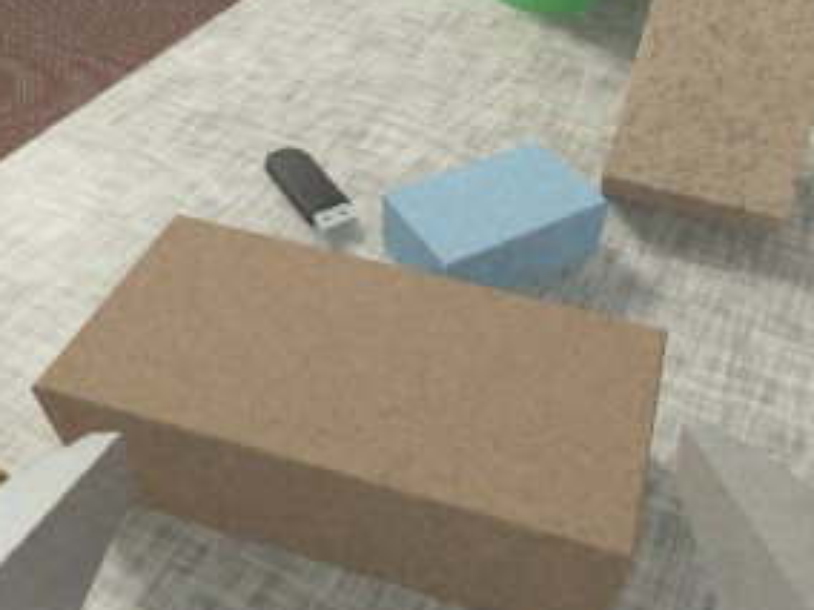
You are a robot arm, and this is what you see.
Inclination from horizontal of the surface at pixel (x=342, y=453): 0°
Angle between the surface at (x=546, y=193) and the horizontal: 0°
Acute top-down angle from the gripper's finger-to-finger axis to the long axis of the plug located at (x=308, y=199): 57°
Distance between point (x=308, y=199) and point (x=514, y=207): 3.0 inches
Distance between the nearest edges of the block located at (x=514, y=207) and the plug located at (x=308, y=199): 0.5 inches
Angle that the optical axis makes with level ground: 46°
